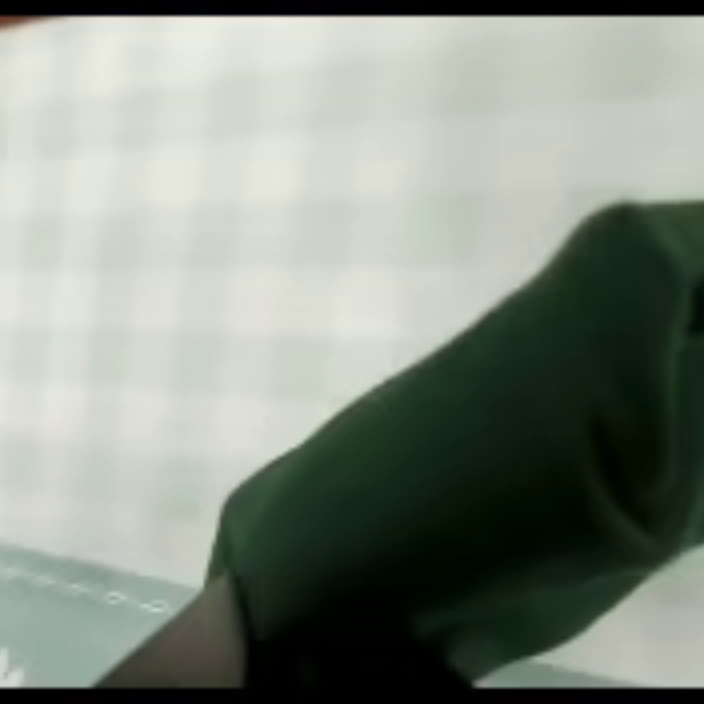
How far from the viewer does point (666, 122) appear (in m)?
0.450

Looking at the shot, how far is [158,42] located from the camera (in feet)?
2.007

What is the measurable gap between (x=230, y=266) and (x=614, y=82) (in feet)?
0.786

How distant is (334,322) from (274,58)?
16.9cm

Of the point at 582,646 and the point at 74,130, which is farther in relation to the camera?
the point at 74,130

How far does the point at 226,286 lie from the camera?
22.44 inches

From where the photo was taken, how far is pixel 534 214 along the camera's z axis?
1.566 ft

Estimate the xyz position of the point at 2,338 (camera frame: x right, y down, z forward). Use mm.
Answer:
(-262, -11, 670)

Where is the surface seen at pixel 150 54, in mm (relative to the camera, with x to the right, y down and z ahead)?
(-135, -199, 615)

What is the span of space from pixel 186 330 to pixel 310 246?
104mm

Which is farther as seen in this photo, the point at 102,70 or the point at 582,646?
the point at 102,70

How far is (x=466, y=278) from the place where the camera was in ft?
1.617

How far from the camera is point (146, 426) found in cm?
59.6

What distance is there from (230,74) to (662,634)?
40.3 centimetres

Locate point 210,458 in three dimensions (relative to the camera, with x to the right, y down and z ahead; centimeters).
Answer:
(-8.9, 6.7, 56.8)

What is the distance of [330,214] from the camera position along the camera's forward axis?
21.12 inches

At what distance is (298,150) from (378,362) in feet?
0.455

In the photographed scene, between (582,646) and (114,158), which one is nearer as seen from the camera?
(582,646)

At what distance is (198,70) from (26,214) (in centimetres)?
17.8

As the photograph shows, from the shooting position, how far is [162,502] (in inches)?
23.01

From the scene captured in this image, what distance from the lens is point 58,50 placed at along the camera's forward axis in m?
0.662
